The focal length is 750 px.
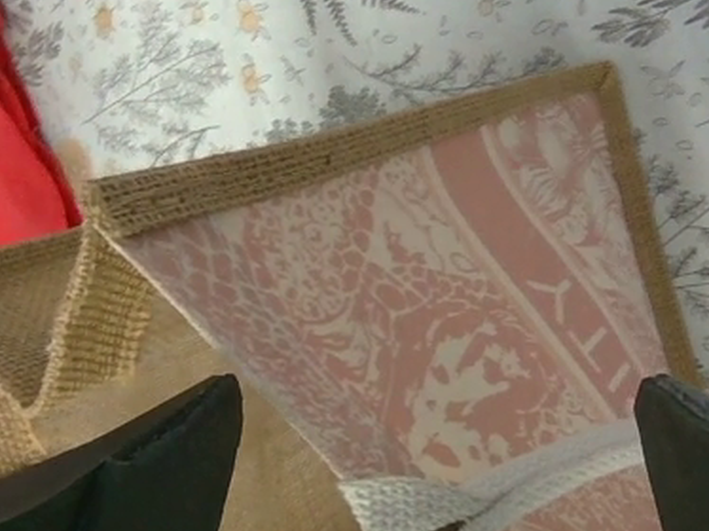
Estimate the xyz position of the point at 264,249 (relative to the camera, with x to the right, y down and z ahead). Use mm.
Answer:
(-20, -4, 170)

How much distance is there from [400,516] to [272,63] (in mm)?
363

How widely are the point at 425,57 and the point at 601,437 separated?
0.871 feet

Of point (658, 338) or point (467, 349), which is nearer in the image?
point (467, 349)

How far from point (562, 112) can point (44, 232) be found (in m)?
0.447

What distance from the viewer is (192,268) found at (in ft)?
0.500

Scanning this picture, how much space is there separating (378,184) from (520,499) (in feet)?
0.318

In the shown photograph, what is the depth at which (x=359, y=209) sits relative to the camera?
0.198 metres

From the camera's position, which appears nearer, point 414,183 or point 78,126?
point 414,183

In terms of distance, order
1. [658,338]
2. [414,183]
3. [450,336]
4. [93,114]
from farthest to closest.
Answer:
[93,114]
[658,338]
[414,183]
[450,336]

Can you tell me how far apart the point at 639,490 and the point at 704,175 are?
6.67 inches

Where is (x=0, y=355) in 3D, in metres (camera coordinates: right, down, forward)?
(-0.091, 0.023, 0.203)

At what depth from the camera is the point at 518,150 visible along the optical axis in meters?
0.269

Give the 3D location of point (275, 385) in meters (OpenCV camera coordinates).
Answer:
(-0.015, 0.023, 0.144)

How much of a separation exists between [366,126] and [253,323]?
0.080 meters

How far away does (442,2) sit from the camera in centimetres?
37.6

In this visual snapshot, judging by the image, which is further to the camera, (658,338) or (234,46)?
(234,46)

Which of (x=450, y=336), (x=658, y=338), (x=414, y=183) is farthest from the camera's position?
(x=658, y=338)

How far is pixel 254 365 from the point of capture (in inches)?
5.72

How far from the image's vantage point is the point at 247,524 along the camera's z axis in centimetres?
33.3

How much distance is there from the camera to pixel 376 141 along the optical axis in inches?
8.41

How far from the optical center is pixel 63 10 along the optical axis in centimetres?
55.0

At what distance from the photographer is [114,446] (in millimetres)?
105
